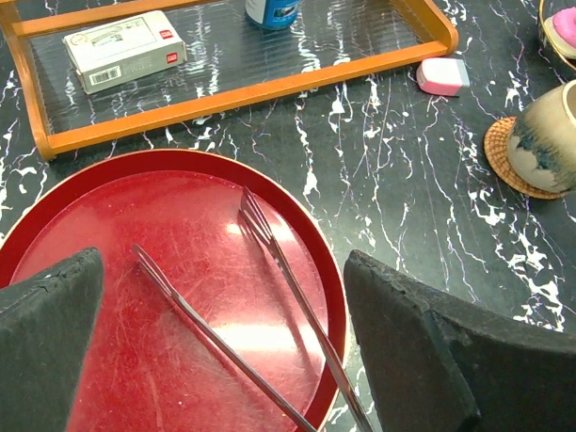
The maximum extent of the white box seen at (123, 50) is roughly 11.0 cm.
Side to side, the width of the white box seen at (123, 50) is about 6.0 cm.
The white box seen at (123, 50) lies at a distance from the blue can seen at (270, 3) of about 17.6 cm.
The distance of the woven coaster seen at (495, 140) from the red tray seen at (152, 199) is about 38.5 cm.
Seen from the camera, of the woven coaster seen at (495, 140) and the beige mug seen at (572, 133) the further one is the woven coaster.
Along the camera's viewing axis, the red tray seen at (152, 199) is 39.7 cm out.
